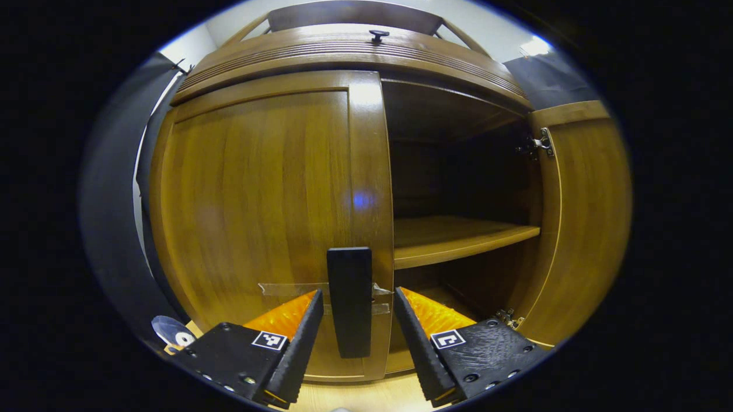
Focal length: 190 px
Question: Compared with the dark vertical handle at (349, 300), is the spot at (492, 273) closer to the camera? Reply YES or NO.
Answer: NO.

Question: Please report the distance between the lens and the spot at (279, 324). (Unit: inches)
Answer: 3.1 in.

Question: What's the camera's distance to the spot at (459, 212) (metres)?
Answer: 0.431 m.

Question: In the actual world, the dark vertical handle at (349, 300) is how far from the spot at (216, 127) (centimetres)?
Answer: 20.2 cm.

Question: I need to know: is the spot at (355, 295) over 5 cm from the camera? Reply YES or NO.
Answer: YES.

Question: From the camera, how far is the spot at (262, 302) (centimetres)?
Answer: 13.0 cm.

